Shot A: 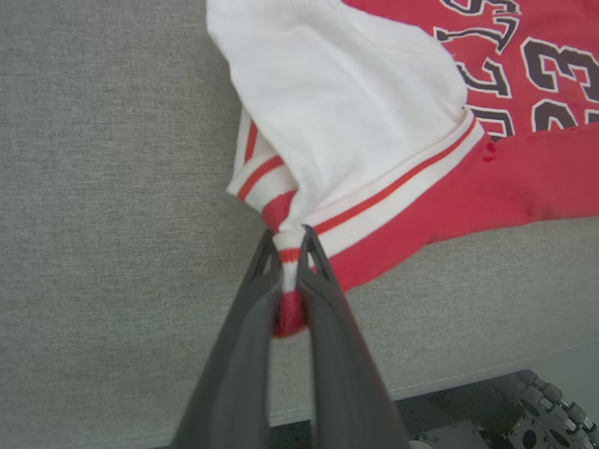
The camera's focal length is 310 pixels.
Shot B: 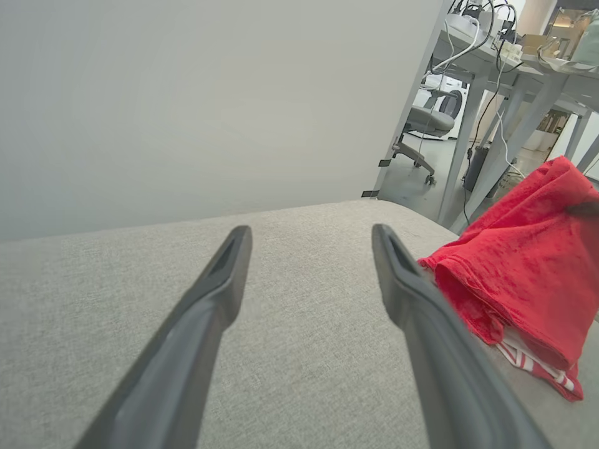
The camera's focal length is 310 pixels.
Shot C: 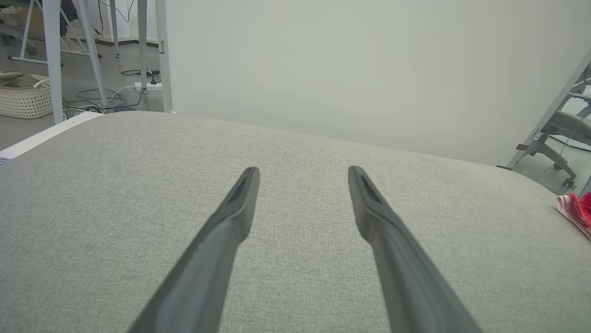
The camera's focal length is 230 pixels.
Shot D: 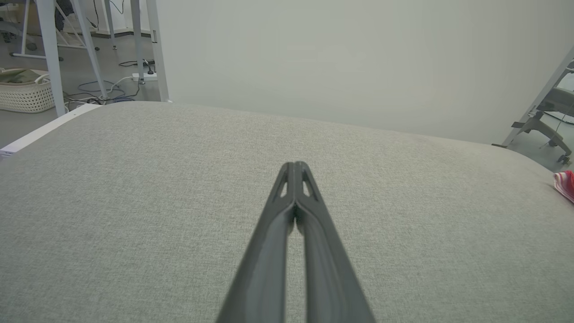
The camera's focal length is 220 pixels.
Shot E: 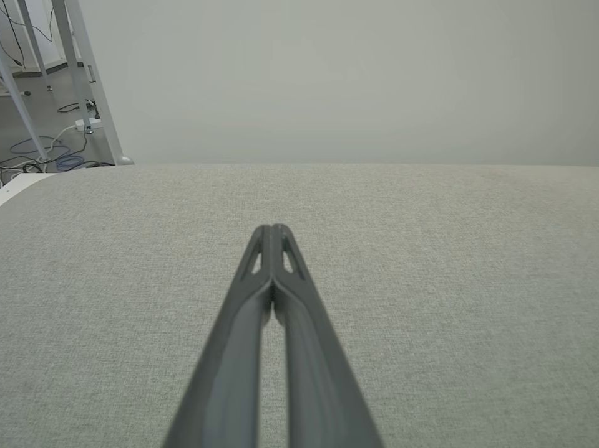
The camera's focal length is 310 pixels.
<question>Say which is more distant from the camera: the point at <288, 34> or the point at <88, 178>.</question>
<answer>point at <288, 34></answer>
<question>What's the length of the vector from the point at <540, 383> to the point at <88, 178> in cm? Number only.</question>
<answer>54.4</answer>
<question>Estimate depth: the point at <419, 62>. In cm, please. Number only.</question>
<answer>59.8</answer>
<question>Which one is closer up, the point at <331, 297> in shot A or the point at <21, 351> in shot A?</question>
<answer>point at <331, 297> in shot A</answer>
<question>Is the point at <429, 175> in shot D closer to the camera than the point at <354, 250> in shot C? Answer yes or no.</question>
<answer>No.</answer>
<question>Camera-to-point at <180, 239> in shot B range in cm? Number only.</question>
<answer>34.9</answer>
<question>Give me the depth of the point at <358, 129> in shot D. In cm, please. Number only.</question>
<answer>49.4</answer>
